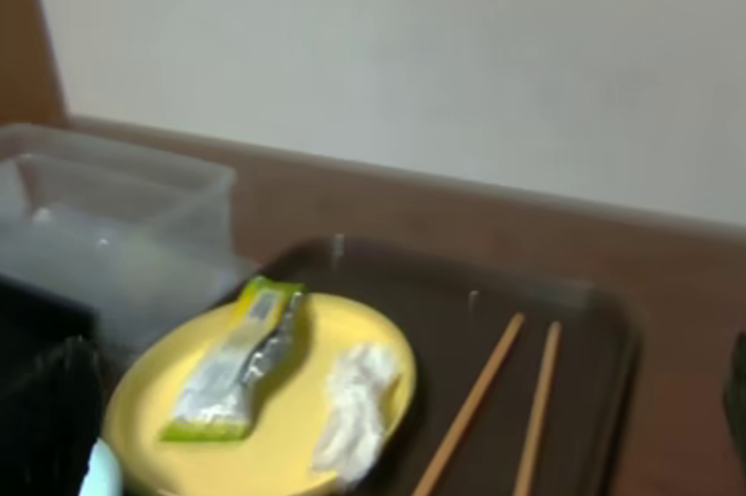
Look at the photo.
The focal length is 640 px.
The lateral correction needed for the yellow plate at (247, 475) is to the left.
The yellow plate at (247, 475) lies ahead of the gripper tips, along the gripper axis, by 6.8 inches.
To point right at the yellow plate at (247, 475), the image-frame shift for the gripper is down.
